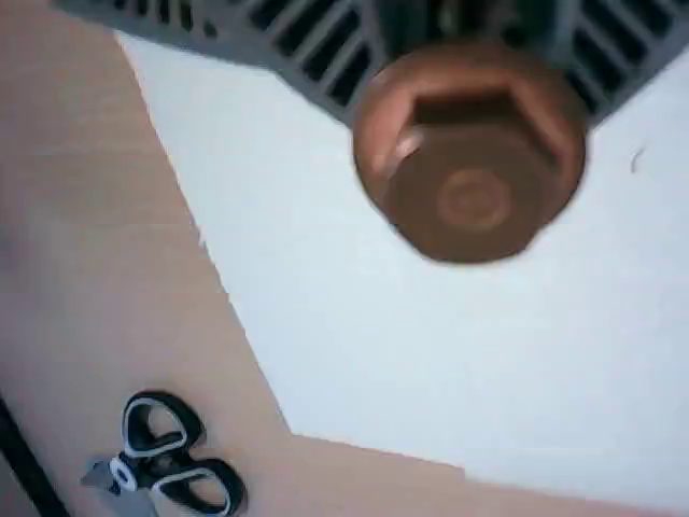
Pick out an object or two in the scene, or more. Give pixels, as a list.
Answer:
- copper bolt [470, 162]

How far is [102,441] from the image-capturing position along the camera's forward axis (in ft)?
0.69
